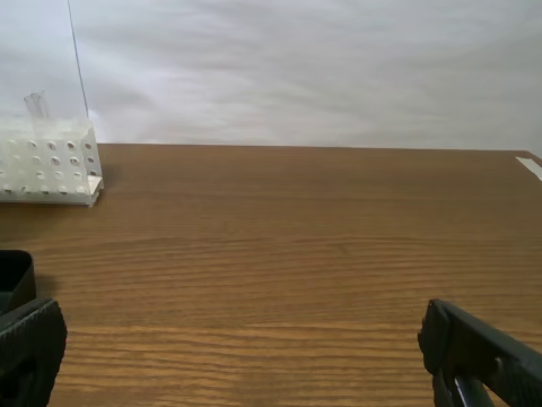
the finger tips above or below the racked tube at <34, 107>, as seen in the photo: below
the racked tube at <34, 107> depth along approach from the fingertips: 350 millimetres
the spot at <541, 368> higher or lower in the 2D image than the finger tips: lower
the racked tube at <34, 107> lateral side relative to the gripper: left
